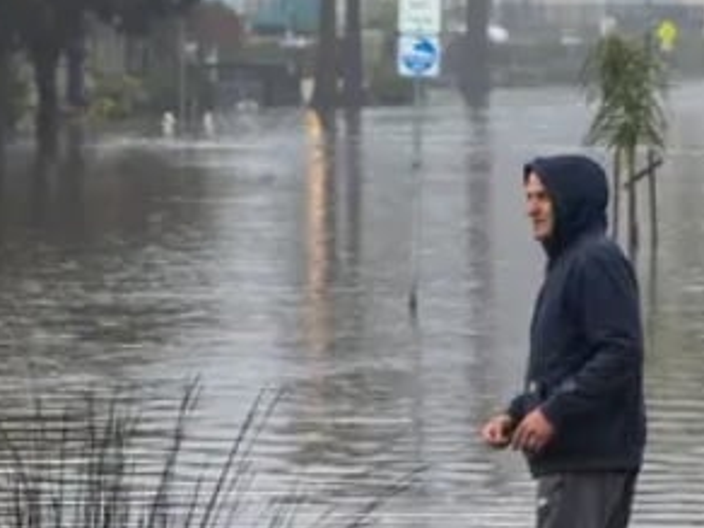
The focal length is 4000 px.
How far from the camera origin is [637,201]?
4244 centimetres

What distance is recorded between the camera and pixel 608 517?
38.1ft

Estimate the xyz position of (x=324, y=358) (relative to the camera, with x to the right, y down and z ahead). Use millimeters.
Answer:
(-164, 559, 23763)

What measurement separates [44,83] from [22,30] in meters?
1.23

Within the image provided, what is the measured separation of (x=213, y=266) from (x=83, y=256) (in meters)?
1.97

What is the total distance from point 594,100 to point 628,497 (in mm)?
26139

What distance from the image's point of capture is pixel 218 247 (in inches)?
1415

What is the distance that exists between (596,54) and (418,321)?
960cm

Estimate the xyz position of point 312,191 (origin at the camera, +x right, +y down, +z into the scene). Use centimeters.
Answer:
(-48, -87, 4789)

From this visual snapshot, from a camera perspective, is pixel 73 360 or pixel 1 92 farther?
pixel 1 92

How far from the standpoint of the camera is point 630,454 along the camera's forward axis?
11.6 metres

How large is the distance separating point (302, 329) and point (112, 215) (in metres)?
16.3

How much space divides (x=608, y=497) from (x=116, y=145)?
185ft

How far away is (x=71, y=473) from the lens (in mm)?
16376

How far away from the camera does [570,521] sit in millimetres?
11552

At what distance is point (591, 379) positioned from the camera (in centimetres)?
1143

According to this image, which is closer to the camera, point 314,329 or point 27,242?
point 314,329

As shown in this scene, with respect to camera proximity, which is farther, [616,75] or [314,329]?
[616,75]

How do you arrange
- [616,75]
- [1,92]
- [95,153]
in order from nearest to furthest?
[616,75] < [95,153] < [1,92]

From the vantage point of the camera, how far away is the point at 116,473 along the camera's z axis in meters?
9.85

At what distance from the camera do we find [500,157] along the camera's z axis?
195 ft

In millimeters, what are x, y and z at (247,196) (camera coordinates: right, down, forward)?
(-1218, -785, 46516)

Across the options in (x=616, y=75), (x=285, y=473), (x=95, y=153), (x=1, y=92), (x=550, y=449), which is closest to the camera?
(x=550, y=449)
